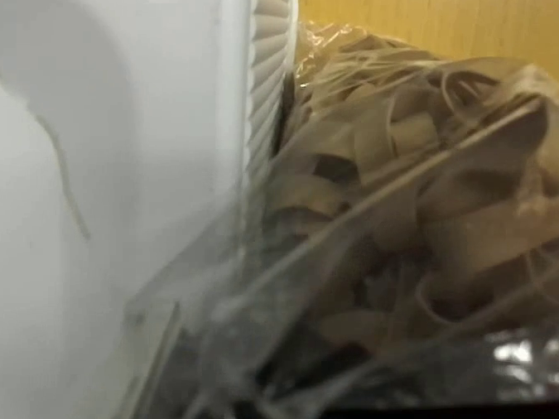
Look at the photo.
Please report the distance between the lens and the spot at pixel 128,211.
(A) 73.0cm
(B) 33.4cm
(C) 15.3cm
(C) 15.3cm
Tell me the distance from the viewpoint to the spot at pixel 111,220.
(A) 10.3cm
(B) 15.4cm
(B) 15.4cm
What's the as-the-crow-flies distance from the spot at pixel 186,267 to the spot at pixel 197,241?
0.7cm.
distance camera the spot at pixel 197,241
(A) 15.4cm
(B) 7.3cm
(A) 15.4cm
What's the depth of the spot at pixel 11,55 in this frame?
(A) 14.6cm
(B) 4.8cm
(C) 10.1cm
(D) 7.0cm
(A) 14.6cm
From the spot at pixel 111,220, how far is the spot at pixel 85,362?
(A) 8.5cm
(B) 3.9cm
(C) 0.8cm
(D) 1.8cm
(B) 3.9cm
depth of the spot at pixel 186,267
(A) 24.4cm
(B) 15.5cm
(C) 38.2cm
(B) 15.5cm
